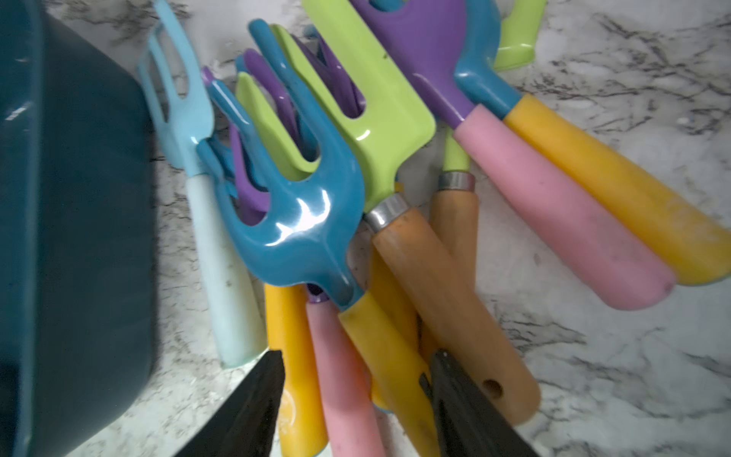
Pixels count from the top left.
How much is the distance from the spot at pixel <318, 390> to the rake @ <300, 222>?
80 mm
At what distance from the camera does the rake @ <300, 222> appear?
105 mm
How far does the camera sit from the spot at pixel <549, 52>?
141 mm
